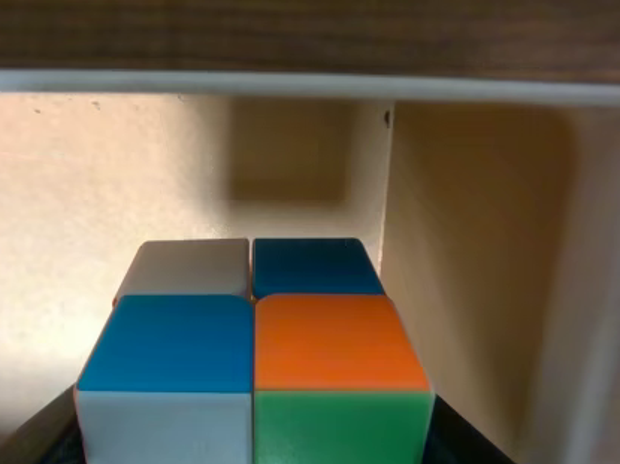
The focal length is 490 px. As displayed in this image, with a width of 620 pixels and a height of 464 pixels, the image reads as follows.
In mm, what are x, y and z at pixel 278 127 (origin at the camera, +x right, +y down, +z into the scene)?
(-11, -35, 162)

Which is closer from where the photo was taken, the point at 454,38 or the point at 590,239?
the point at 454,38

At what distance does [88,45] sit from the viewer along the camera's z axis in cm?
14.5

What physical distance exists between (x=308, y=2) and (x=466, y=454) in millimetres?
134

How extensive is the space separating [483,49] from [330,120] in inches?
2.14

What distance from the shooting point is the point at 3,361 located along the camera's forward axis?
0.171 m

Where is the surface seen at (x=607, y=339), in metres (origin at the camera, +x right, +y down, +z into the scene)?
(0.117, 0.043, 0.207)

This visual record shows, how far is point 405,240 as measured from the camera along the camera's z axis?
17.2cm

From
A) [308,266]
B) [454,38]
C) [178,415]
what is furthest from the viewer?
[454,38]

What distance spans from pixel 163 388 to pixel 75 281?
120 mm

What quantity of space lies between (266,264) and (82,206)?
3.75 inches

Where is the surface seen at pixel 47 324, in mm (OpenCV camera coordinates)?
(-98, 35, 170)

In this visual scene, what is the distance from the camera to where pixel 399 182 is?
0.169 m

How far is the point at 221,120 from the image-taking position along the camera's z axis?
15.8 cm

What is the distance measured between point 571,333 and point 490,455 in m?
0.157

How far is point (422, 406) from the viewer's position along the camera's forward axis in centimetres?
7.1

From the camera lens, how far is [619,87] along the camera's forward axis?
17.6 centimetres

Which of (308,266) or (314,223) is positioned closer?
(308,266)

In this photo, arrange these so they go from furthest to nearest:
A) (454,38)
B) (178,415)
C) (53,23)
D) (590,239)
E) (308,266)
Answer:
(590,239) > (454,38) > (53,23) > (308,266) > (178,415)

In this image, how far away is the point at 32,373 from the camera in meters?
0.174

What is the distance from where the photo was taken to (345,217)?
17.4 centimetres

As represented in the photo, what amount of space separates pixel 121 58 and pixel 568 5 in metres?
0.144

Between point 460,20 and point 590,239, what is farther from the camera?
point 590,239
